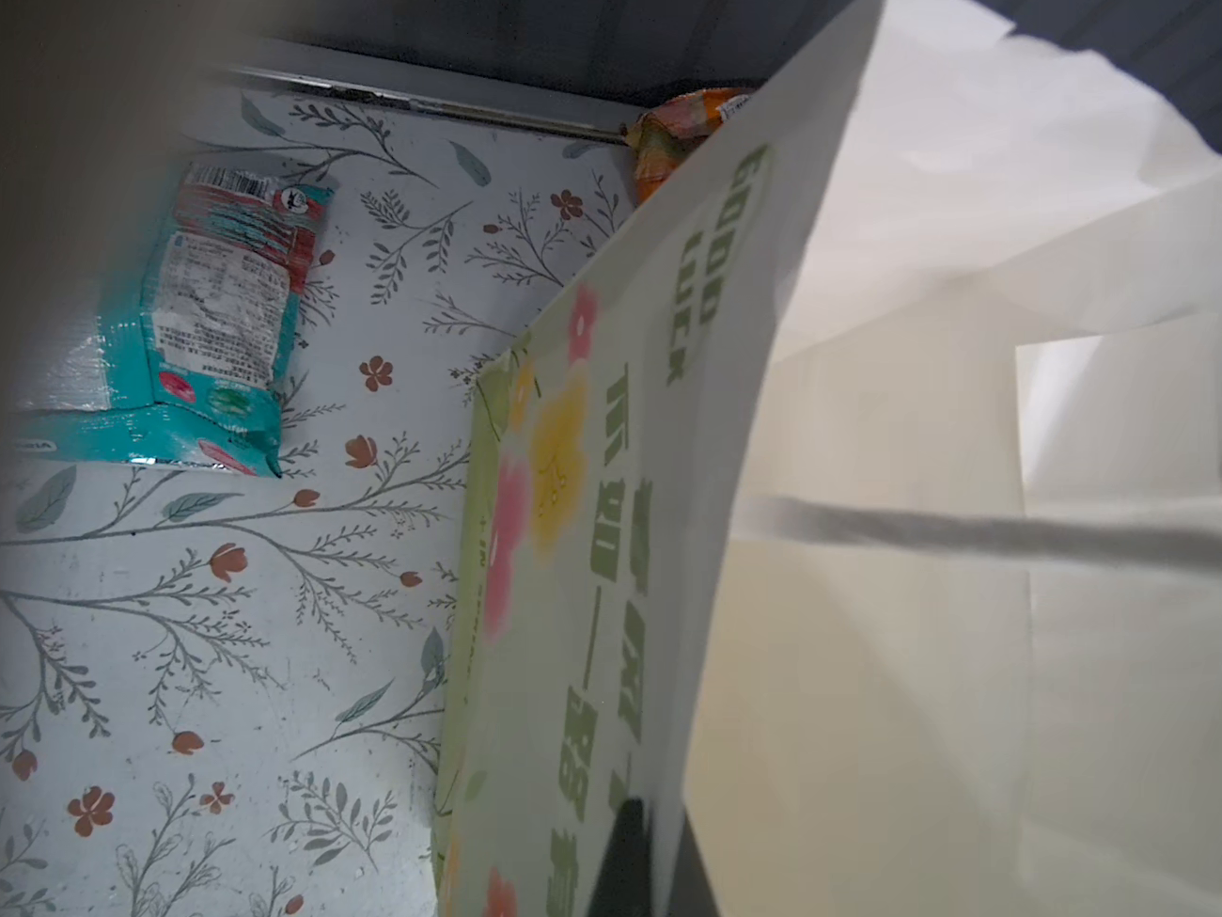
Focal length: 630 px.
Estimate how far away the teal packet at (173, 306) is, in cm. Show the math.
Actual size ≈ 13.1 cm
Edge pixels: (144, 462), (201, 164)
Size in pixels = √((201 − 144)² + (462 − 164)²) = 303 px
Distance = focal length × actual size / size in pixels = 630 × 13.1 / 303 = 27.2 cm
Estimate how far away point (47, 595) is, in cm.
27.3
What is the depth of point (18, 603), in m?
0.269
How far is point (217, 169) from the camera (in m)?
0.297
